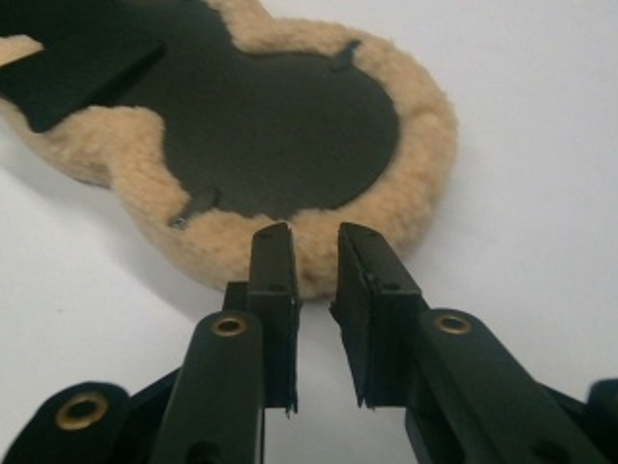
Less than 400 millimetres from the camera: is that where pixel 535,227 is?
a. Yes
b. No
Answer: a
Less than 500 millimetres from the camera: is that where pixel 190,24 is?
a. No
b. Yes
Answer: b
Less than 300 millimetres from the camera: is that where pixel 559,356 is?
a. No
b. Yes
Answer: b
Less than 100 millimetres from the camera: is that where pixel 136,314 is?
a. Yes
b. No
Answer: b
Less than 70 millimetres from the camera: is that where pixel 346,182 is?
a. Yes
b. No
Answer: b
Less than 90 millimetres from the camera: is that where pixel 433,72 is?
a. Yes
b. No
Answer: b
